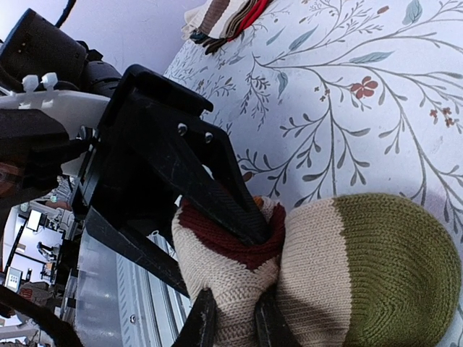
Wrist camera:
the tan knit located at column 314, row 299 distance to camera (centimeters)	8
the tan knit located at column 314, row 299 left or right of hand	right
